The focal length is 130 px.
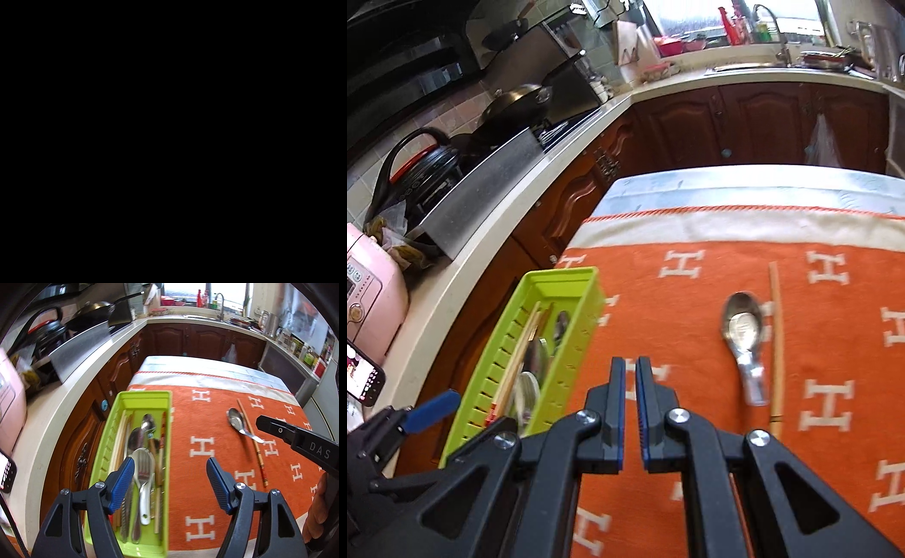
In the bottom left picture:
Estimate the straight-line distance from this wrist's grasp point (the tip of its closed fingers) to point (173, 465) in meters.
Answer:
0.098

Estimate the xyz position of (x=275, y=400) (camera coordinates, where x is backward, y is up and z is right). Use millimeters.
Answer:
(-333, 90, 373)

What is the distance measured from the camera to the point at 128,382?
0.626m

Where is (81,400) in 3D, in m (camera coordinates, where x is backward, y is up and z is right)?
(-0.279, 0.068, -0.228)

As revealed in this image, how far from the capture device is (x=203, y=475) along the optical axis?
8.25 inches

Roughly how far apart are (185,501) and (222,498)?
135 mm

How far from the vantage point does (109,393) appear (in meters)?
0.442

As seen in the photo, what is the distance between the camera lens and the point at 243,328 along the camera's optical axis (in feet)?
2.600

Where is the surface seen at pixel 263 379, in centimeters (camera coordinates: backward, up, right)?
(-41.5, 19.7, 40.1)

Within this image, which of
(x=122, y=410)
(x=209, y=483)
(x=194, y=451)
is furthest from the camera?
(x=122, y=410)

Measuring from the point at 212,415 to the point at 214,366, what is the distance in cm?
26.3

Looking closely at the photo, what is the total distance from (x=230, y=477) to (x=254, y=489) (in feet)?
0.572

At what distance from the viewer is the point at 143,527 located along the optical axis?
0.155 metres

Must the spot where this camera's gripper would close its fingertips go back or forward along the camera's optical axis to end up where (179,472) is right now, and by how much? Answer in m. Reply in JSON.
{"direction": "forward", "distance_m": 0.083}

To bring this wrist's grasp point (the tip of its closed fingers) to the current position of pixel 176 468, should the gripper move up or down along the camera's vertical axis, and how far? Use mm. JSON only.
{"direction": "down", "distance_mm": 38}

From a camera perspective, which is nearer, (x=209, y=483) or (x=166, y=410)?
(x=209, y=483)

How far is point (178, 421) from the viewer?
279 millimetres

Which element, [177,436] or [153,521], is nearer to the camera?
[153,521]

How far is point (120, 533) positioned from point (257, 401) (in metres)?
0.463

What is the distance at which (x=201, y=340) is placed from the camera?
2.953 feet

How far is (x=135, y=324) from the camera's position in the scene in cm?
62.2

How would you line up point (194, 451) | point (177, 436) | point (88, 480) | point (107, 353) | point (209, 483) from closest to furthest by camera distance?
point (209, 483)
point (194, 451)
point (177, 436)
point (88, 480)
point (107, 353)

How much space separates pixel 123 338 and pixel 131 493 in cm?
55.8

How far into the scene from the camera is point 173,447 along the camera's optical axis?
0.799 feet

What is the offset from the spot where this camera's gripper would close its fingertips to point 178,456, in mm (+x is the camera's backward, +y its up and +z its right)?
(-101, -21, 18)
